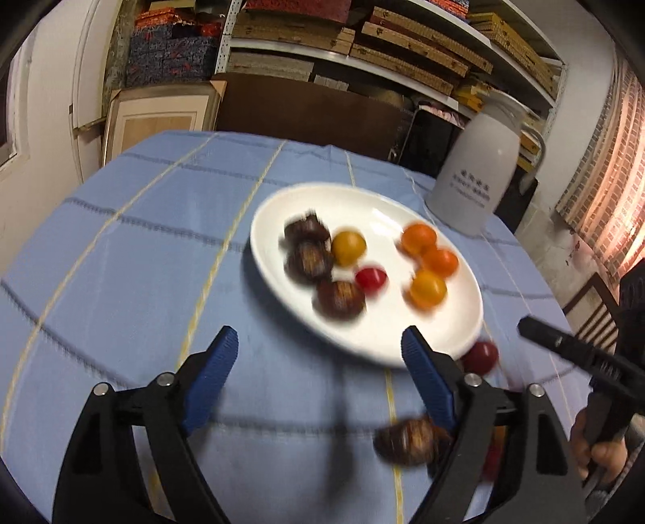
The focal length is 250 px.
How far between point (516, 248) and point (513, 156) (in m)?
0.23

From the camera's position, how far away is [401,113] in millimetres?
965

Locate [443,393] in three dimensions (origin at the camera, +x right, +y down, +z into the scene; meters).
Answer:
(0.042, 0.043, 0.068)

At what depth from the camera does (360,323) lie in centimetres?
20.2

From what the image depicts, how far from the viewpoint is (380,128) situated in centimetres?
101.2

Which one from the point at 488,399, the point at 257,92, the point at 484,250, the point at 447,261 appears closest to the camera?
the point at 488,399

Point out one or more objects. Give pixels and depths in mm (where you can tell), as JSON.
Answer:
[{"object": "small red fruit", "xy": [370, 279], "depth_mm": 214}, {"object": "tall white thermos jug", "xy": [472, 177], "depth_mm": 366}, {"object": "white plate", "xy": [375, 210], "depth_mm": 339}, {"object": "framed panel", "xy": [161, 117], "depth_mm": 820}, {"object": "wooden chair", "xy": [597, 306]}, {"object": "brown fruit", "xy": [409, 441], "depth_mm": 124}]

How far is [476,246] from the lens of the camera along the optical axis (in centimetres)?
40.8

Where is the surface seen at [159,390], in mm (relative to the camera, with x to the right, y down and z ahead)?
(-53, 41, 62)

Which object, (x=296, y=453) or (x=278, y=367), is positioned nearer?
(x=296, y=453)

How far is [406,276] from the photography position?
0.881 feet

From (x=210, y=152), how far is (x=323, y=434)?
47.0cm

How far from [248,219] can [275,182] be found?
0.12 m

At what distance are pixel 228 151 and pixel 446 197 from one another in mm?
431

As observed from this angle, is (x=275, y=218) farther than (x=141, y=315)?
Yes

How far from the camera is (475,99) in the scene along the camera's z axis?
0.84 meters

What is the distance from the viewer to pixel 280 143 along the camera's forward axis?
1.683ft

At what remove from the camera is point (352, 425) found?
14.6 cm
